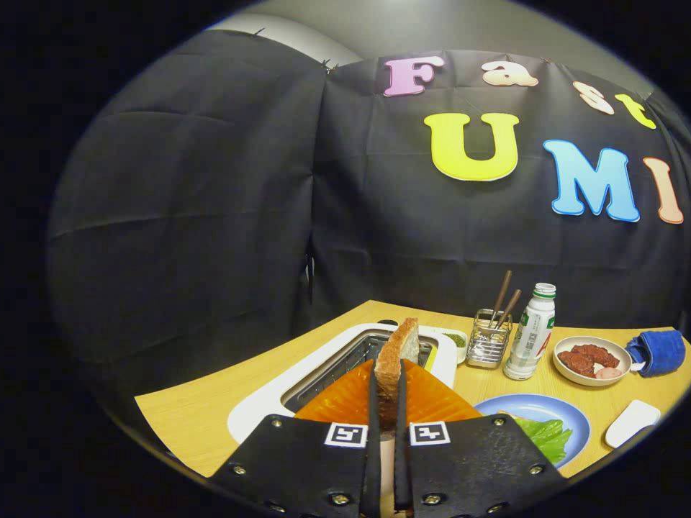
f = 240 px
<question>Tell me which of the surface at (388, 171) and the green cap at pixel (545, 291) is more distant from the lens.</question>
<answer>surface at (388, 171)</answer>
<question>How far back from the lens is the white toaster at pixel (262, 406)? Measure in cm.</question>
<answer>12.0</answer>
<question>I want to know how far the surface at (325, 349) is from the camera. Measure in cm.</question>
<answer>20.8</answer>
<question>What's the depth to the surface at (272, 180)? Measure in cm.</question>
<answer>76.8</answer>
